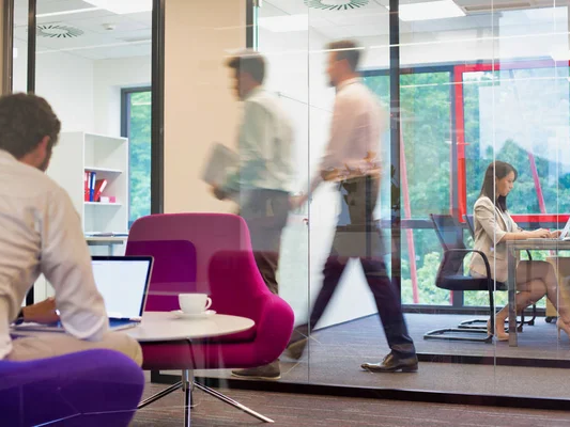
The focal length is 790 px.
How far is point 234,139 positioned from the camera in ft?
11.3

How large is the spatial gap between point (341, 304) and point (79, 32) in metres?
1.58

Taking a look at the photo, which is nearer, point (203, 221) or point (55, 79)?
point (55, 79)

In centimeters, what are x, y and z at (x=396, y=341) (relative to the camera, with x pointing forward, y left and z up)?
(336, -48, -55)

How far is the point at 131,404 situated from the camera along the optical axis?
1.67 metres

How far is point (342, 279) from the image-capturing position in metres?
3.46

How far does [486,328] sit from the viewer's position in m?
3.24

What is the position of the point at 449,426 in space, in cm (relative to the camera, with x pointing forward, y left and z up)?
(302, -63, -82)

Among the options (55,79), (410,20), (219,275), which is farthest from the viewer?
(410,20)

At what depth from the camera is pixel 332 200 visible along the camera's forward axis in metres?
3.36

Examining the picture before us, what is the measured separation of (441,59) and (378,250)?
861 millimetres

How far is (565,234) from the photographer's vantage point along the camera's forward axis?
3218 millimetres

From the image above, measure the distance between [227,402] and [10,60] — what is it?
1550 mm

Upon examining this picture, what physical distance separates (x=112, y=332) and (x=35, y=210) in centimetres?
35

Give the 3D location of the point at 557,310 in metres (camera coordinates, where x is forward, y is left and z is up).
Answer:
(3.22, -1.12, -0.40)

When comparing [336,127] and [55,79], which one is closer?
[55,79]

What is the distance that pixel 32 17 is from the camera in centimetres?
277

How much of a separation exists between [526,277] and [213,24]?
178cm

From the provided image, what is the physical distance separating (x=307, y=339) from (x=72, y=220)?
81.9 inches

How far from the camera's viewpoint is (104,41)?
2615 mm

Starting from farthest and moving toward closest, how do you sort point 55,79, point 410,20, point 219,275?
point 410,20 → point 219,275 → point 55,79

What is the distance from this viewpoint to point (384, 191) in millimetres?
3385
